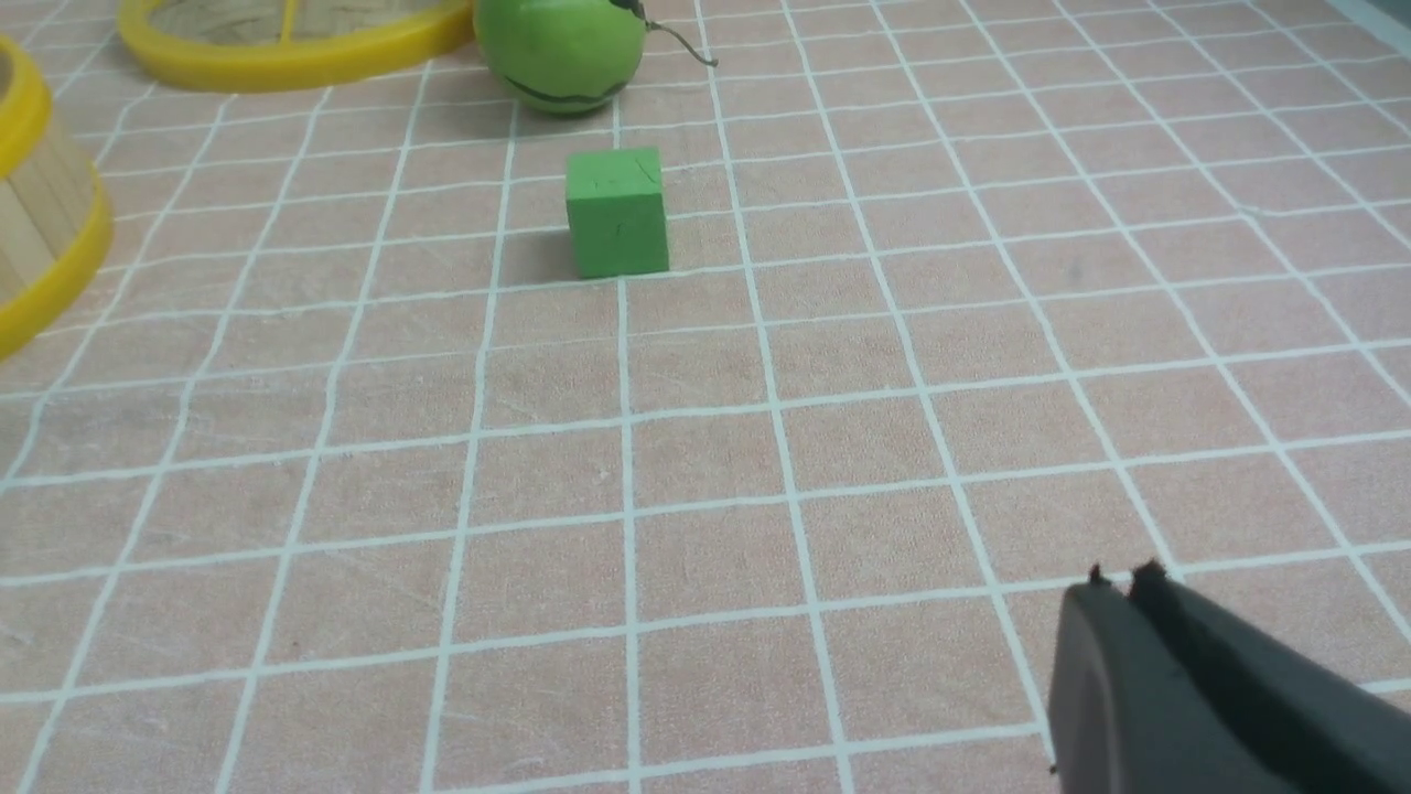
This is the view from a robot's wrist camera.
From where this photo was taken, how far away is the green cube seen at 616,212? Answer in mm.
360
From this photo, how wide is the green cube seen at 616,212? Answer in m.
0.036
